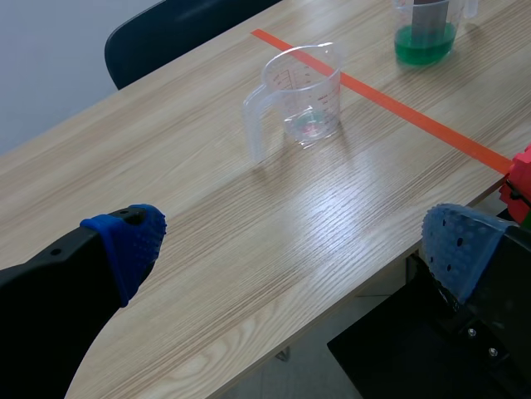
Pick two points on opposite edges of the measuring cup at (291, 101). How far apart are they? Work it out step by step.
True size ≈ 11.3 cm
Opposite edges: (243, 111), (339, 92)
Size in pixels = √((339 - 243)² + (111 - 92)²) = 98 px
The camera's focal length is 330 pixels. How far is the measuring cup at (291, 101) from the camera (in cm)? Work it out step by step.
Distance from the camera = focal length × true size / size in pixels = 330 × 11.3 / 98 = 38.1 cm
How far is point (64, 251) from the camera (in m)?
0.074
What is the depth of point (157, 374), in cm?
28.9
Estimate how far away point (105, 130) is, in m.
0.561
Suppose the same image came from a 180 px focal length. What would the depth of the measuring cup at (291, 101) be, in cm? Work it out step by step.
Distance from the camera = focal length × true size / size in pixels = 180 × 11.3 / 98 = 20.8 cm
